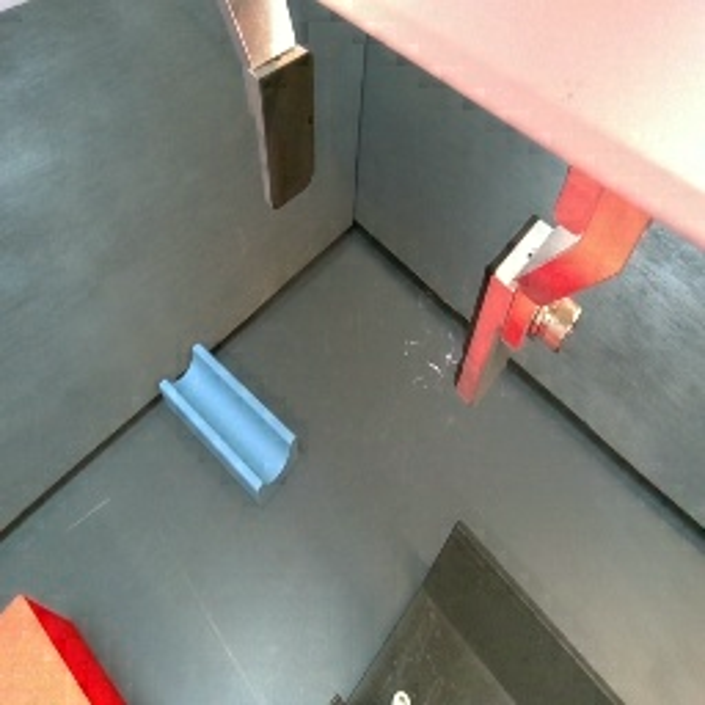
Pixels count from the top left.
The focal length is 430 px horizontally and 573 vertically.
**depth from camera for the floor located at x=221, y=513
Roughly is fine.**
From the look of it, the floor located at x=221, y=513 is 29 cm from the camera.

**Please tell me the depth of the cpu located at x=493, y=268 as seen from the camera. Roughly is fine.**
The camera can't see the cpu from here.

